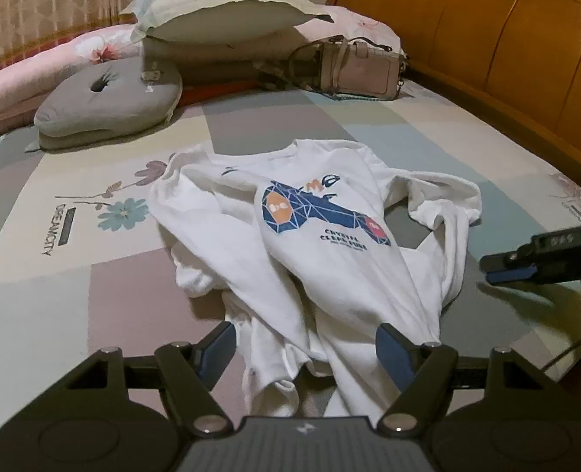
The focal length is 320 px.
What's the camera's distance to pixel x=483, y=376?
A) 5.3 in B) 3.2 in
B) 3.2 in
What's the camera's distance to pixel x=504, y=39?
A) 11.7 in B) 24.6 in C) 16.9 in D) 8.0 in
B) 24.6 in
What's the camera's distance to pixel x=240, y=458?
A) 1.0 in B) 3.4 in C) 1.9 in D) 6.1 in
C) 1.9 in
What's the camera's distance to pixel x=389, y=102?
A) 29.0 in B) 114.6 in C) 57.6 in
A) 29.0 in
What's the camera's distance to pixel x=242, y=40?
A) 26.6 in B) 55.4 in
A) 26.6 in
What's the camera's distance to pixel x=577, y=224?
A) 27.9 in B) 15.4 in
B) 15.4 in
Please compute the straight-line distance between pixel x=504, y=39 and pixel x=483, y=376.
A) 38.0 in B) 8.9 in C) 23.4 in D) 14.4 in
A) 38.0 in
